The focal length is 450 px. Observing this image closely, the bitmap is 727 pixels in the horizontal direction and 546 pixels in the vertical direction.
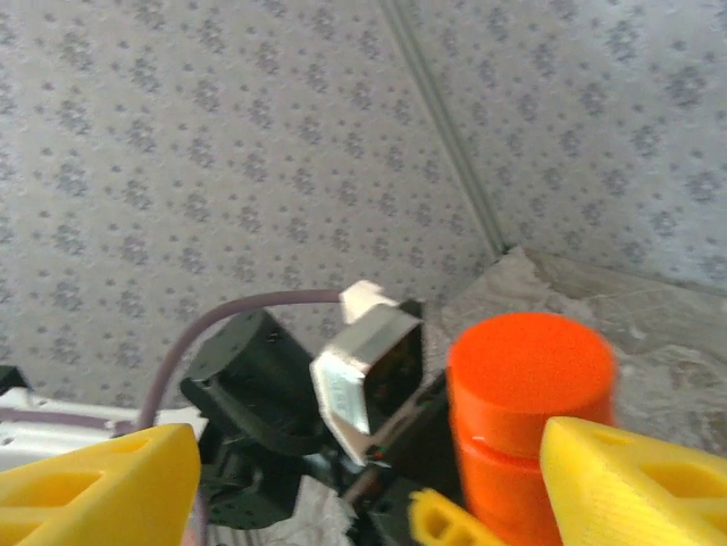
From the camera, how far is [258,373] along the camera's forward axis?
24.2 cm

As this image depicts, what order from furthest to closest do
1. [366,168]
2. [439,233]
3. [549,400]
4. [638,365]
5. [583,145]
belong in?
[439,233], [366,168], [583,145], [638,365], [549,400]

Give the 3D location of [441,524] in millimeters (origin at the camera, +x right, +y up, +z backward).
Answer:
(29, -96, -169)

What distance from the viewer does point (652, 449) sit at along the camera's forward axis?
74 millimetres

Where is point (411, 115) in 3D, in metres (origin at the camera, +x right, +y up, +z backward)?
(0.089, 0.300, -0.841)

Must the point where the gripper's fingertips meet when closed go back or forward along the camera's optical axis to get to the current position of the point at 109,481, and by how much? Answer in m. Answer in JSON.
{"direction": "back", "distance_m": 0.027}

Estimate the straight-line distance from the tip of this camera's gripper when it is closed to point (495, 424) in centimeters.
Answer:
5.2

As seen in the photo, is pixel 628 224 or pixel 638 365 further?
pixel 628 224

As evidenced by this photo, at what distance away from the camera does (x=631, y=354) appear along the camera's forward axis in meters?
0.601

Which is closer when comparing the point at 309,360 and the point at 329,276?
the point at 309,360

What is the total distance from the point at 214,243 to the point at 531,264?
590mm

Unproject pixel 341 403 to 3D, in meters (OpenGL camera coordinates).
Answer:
(-0.010, -0.053, -0.182)

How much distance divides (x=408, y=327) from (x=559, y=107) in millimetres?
593

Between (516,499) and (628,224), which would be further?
(628,224)

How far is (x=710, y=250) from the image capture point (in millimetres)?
589

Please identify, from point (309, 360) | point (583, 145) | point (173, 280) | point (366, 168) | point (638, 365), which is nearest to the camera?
point (309, 360)

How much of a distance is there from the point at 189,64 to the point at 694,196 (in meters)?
0.727

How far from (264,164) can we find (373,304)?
59.7cm

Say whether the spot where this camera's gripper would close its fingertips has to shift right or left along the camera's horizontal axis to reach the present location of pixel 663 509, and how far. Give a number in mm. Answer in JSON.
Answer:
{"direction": "right", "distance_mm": 38}

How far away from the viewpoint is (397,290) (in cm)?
91.7

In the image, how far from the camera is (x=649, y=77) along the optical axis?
20.14 inches

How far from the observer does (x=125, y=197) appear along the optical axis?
2.194ft

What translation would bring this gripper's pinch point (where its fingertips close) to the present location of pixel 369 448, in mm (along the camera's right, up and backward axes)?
(1, -45, -110)

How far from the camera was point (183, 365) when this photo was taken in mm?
756

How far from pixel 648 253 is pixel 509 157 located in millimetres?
277

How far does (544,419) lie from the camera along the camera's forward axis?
0.403ft

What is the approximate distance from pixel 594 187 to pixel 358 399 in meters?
0.650
